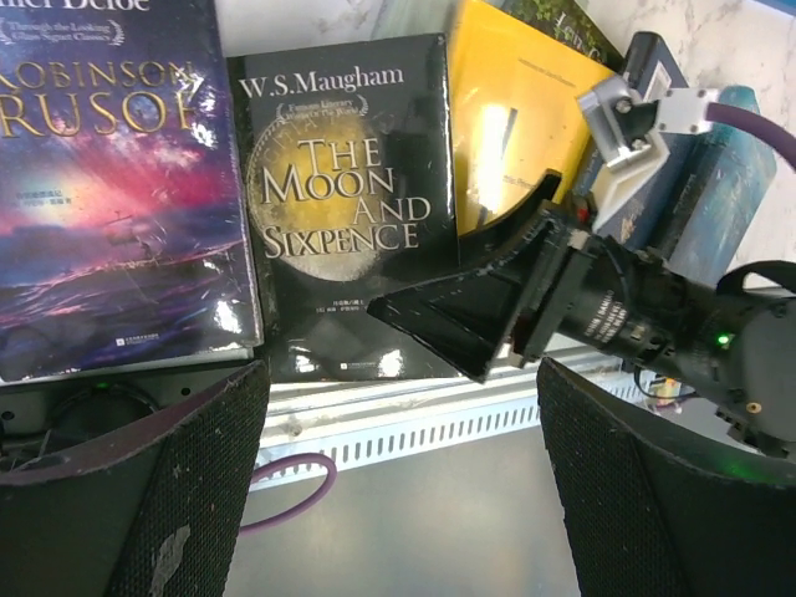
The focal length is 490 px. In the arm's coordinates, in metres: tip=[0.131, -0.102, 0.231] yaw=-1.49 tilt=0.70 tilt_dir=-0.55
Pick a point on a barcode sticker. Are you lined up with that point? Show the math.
Barcode sticker: pixel (662, 77)
Spot straight below the gripper: (269, 244)
Offset right in the picture ≈ 0.309 m
Offset up in the picture ≈ 0.108 m
Picture right, in the arm's axes = (cos(yaw), sin(yaw)) = (cos(-1.49), sin(-1.49)) = (0.081, -0.997)
Picture up, in the arm's axes = (-sin(yaw), cos(yaw)) = (0.997, 0.081)
Move = offset right × picture right + offset up × picture up = 0.309 × (0.081, -0.997) + 0.108 × (0.997, 0.081) = (0.133, -0.299) m
Goal = tip + move = (0.131, -0.102) + (0.133, -0.299) = (0.264, -0.401) m
Length of the move = √(0.133² + (-0.299)²) = 0.327 m
Lined up (within 0.02 m)? 0.327 ≥ 0.02, so no
